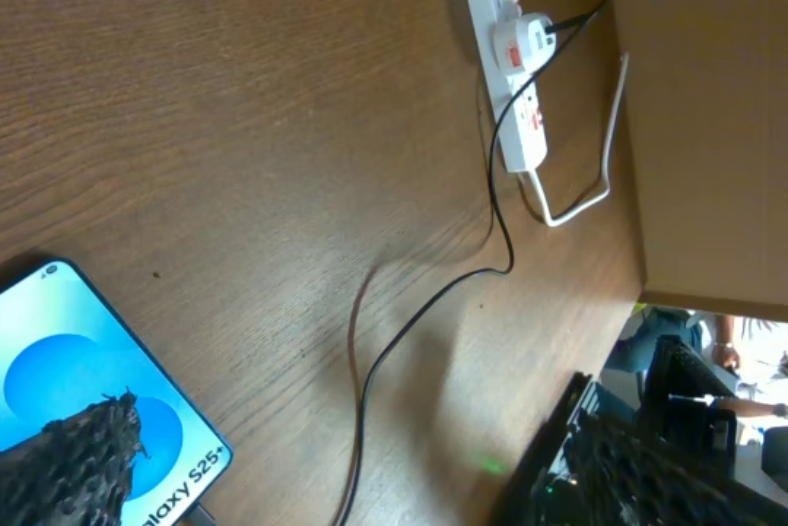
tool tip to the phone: 193 mm
